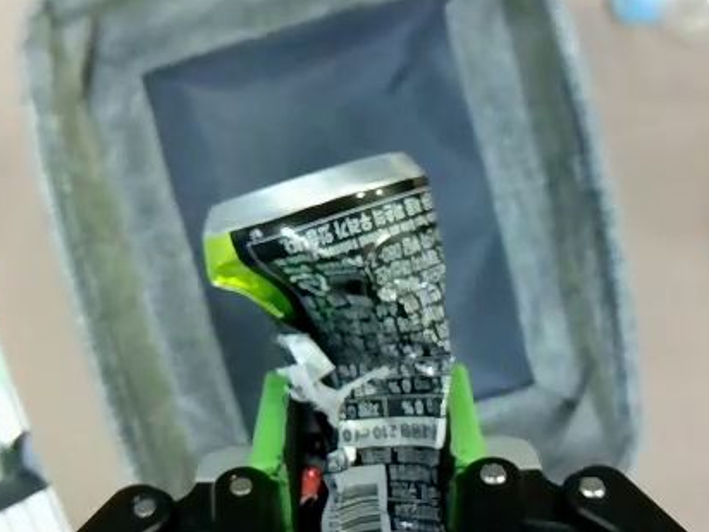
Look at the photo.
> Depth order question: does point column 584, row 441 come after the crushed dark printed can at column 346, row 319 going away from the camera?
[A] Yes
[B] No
A
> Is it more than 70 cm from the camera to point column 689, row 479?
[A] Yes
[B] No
B
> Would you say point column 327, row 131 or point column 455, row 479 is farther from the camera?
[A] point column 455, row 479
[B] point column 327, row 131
B
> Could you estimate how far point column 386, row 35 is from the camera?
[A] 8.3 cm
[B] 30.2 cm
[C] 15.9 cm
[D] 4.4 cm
B
